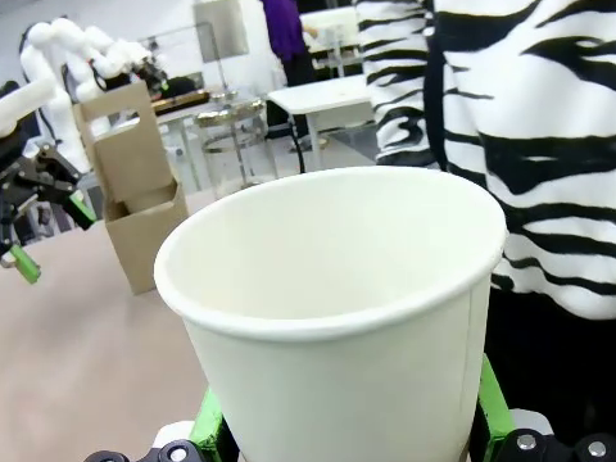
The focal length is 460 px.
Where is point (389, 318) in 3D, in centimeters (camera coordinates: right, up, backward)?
(1.3, -1.4, -7.1)

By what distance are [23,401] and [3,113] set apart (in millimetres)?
263

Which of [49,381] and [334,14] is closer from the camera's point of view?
[49,381]

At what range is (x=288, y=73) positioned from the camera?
3955 mm

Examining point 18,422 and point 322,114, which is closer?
point 18,422

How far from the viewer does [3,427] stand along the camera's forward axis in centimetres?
33.4

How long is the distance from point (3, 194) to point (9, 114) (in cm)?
8.4

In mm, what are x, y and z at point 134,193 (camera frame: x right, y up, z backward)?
(-219, 49, -562)

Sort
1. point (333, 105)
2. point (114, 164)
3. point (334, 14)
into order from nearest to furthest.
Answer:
1. point (114, 164)
2. point (333, 105)
3. point (334, 14)

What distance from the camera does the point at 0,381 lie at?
40.0 centimetres

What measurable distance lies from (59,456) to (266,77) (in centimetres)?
615.4

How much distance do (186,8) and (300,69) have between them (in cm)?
267.9

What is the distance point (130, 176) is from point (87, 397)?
11.29 inches

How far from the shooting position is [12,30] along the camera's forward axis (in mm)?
4910

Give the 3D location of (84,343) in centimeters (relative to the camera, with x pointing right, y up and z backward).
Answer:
(-23.5, -11.4, -44.2)

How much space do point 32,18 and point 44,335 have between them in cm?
631.7

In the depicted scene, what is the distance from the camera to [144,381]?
371mm

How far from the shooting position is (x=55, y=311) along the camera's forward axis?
0.521 meters

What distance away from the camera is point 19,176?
39.9cm

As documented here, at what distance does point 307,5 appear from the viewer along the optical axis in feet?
19.416

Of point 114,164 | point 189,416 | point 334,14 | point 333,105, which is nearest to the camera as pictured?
point 189,416

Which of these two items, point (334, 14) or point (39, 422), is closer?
point (39, 422)

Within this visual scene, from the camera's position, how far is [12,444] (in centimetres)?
31.3
